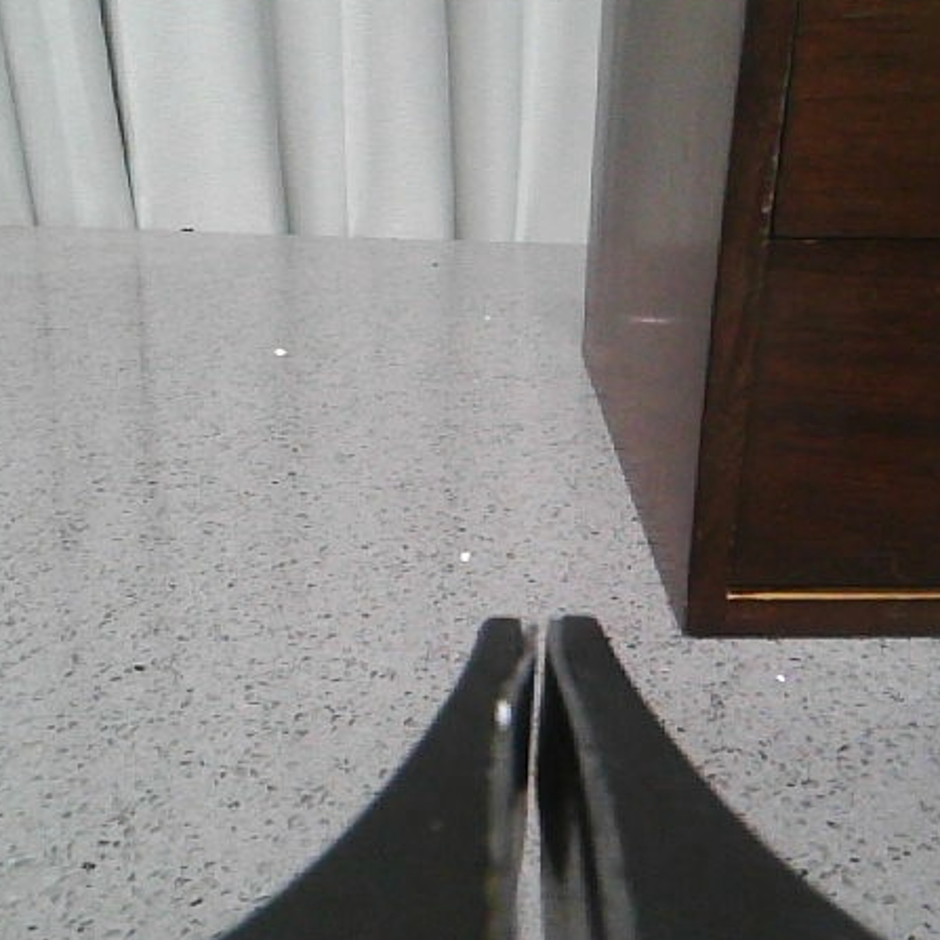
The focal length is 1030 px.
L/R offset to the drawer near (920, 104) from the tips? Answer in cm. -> Just about 9.3 centimetres right.
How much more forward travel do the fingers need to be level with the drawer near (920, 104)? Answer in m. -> Roughly 0.159 metres.
